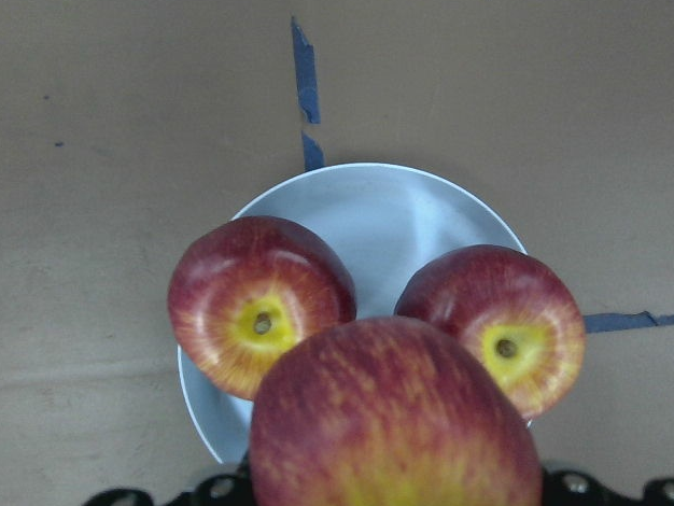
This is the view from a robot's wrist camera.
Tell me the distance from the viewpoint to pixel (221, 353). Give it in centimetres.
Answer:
19 centimetres
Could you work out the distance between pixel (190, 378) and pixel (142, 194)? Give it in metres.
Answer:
0.10 metres
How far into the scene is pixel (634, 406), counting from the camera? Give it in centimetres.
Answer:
27 centimetres
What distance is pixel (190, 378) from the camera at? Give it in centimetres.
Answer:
25 centimetres
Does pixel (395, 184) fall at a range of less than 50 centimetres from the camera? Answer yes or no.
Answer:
Yes
